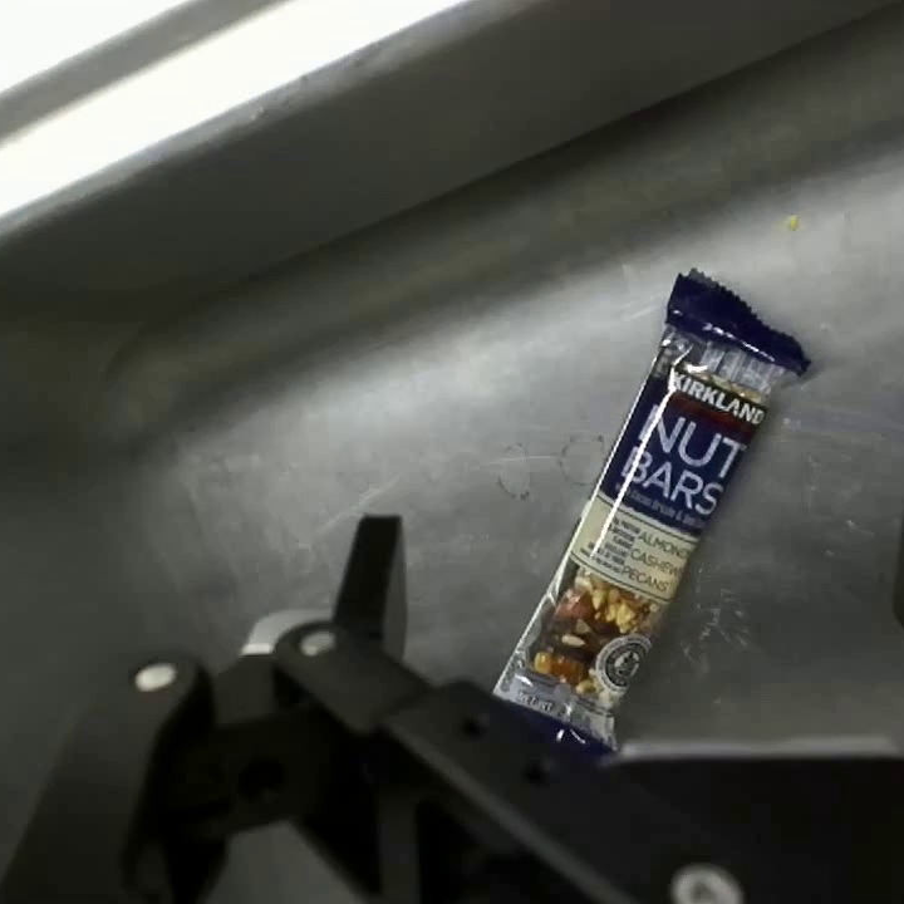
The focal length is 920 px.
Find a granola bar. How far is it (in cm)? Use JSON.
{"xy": [647, 527], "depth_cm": 28.3}
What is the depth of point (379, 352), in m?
0.311
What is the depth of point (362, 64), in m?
0.185
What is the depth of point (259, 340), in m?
0.312
